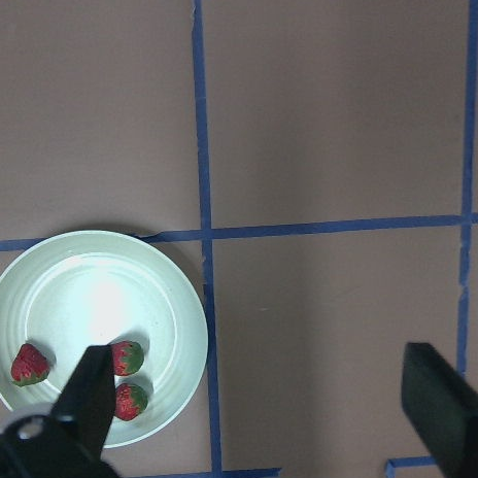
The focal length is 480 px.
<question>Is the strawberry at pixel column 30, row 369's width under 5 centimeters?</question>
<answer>Yes.</answer>
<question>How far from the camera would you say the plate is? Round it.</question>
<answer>44 centimeters.</answer>
